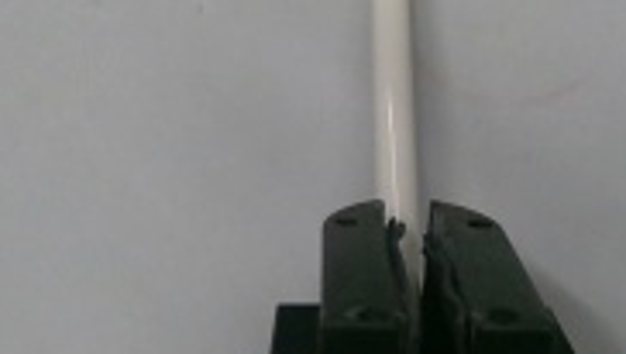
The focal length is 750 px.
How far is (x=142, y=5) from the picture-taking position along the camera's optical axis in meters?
0.15

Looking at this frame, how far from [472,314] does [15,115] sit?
10.5cm

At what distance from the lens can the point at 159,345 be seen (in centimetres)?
12.0

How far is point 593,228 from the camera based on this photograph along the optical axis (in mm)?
121

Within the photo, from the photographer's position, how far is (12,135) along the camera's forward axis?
0.14 metres

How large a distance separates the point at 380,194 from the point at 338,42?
0.04 m

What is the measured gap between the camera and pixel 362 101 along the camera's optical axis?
0.451 feet

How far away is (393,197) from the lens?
0.11 m

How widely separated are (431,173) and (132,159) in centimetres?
5.4

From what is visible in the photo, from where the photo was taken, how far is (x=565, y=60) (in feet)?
0.45

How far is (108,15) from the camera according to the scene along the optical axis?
154 millimetres

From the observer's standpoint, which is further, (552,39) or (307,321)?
(552,39)

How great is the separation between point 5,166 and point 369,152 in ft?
0.22

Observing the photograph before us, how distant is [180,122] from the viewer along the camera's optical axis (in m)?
0.14

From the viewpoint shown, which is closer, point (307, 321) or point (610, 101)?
point (307, 321)

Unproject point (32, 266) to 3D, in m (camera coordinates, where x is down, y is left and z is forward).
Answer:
(0.016, 0.048, 0.129)

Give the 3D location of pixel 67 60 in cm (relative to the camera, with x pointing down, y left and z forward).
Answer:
(-2.3, 4.8, 14.9)

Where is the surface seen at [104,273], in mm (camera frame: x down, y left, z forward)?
(16, 35, 127)

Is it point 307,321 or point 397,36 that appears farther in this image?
point 397,36

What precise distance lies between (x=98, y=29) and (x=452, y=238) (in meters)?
0.09
